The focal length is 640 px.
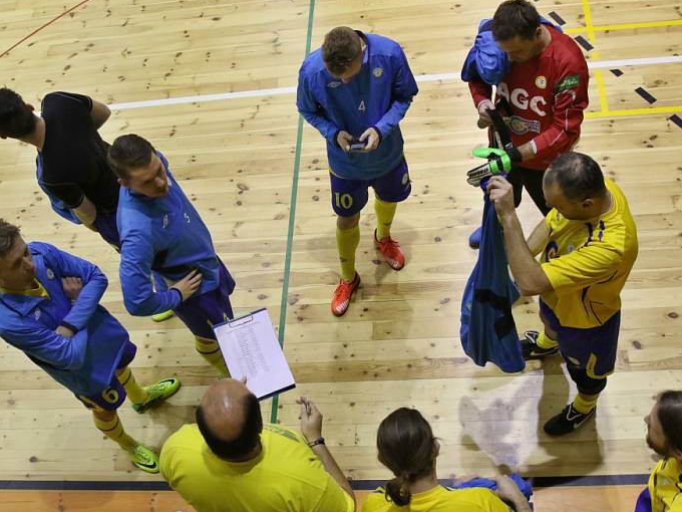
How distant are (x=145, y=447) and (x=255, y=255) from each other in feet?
4.95

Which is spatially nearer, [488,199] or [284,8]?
[488,199]

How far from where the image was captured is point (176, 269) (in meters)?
3.24

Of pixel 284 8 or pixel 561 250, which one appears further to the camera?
pixel 284 8

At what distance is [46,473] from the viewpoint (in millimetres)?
3918

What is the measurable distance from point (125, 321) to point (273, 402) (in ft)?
4.18

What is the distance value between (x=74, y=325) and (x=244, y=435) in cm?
133

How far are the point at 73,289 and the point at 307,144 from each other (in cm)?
254

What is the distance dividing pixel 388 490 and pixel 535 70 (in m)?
2.18

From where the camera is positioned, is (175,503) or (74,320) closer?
(74,320)

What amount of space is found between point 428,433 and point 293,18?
484 cm

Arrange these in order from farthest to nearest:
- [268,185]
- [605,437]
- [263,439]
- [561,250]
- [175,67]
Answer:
1. [175,67]
2. [268,185]
3. [605,437]
4. [561,250]
5. [263,439]

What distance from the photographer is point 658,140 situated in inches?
186

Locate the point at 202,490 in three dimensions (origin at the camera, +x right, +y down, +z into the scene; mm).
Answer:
(-491, 828, 2263)

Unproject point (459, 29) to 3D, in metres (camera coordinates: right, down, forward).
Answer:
(1.05, -2.00, 5.66)

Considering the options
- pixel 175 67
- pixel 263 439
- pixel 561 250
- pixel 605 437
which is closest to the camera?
pixel 263 439

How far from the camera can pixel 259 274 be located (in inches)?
180

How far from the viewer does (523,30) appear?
300 cm

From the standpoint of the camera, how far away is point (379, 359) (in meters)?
4.05

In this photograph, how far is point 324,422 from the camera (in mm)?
3864

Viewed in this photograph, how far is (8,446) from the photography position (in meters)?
4.04

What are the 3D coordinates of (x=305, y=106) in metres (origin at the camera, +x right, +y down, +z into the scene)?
(-0.19, -0.81, 3.48)

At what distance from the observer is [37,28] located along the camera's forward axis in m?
6.50
